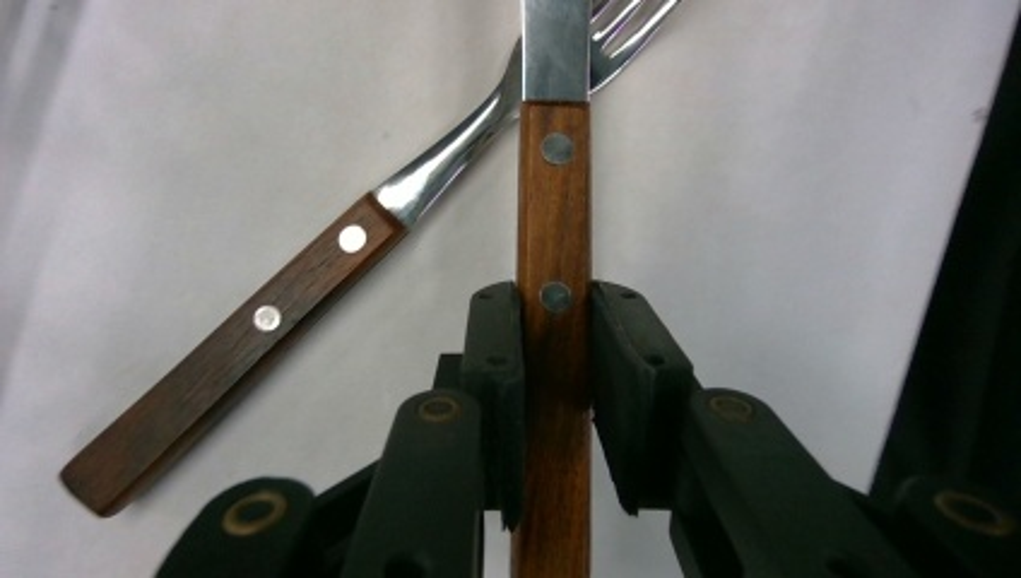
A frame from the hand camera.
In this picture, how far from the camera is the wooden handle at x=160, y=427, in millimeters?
119 mm
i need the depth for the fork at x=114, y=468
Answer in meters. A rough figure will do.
0.12 m
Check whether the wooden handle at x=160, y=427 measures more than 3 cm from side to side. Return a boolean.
False
